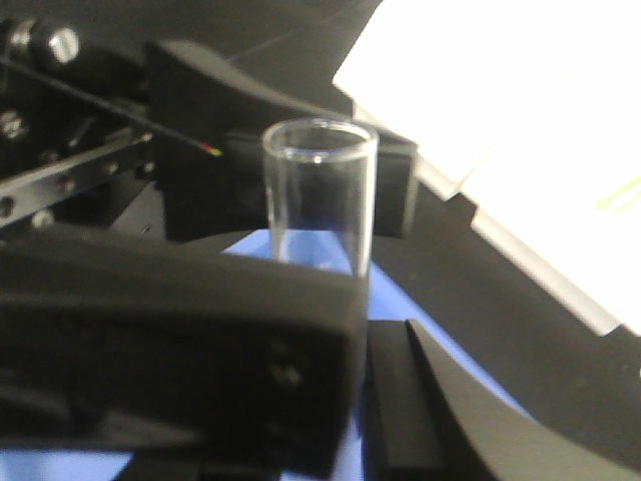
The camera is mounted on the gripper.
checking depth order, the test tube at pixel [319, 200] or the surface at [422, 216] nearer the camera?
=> The test tube at pixel [319, 200].
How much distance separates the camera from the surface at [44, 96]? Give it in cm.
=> 12.4 cm.
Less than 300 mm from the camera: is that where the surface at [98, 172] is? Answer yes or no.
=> Yes.
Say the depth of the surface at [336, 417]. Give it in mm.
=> 65 mm.
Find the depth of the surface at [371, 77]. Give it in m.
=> 0.448 m.
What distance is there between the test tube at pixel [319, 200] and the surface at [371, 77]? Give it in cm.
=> 36.6 cm.
